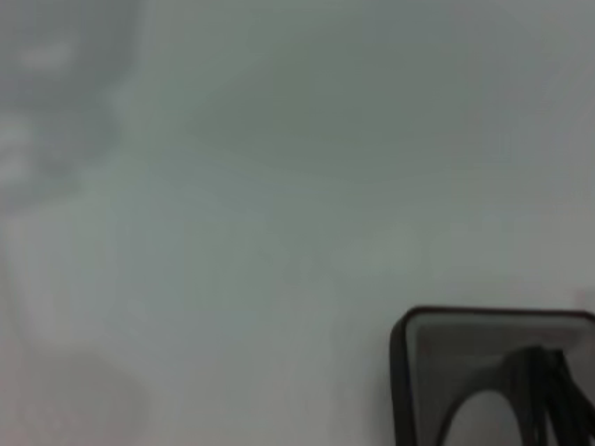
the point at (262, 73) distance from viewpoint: 30 centimetres
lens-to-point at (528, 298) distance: 28 centimetres
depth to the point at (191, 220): 27 centimetres
